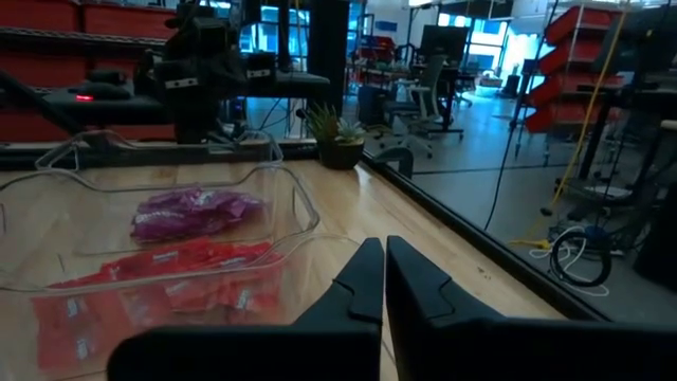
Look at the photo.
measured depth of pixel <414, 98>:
4.55 metres
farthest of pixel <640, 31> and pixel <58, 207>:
pixel <640, 31>
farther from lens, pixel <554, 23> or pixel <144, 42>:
pixel <554, 23>
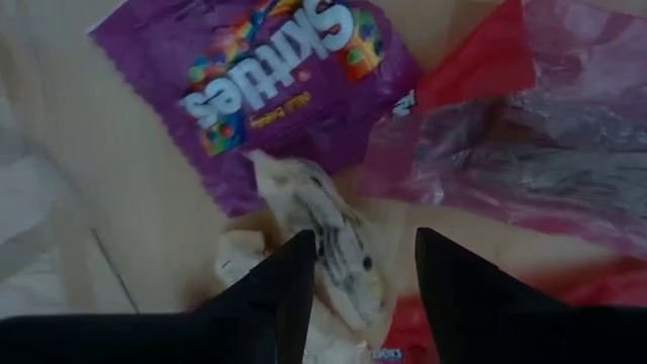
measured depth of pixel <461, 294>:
0.07 metres
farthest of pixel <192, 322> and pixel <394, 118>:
pixel <394, 118>
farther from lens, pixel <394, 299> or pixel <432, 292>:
pixel <394, 299>
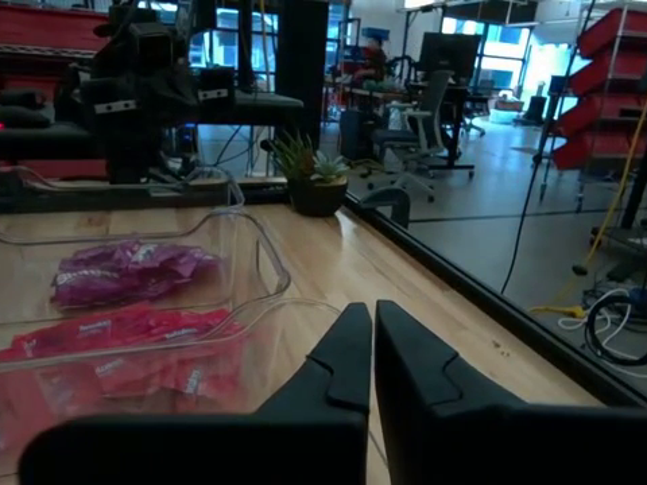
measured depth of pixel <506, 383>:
0.36 metres
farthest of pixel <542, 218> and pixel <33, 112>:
pixel <542, 218>
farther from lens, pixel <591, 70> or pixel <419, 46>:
pixel <419, 46>
